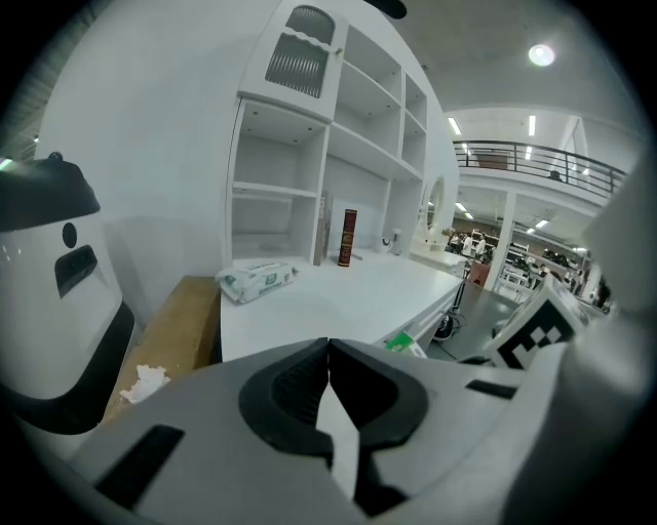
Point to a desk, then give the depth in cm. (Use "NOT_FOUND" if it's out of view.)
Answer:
(339, 293), 39.5 centimetres
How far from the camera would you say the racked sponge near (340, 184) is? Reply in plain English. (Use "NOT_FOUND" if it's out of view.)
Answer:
NOT_FOUND
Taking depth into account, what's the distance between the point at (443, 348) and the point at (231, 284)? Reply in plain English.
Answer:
distance from the point at (443, 348) to the point at (231, 284) is roughly 200.7 centimetres
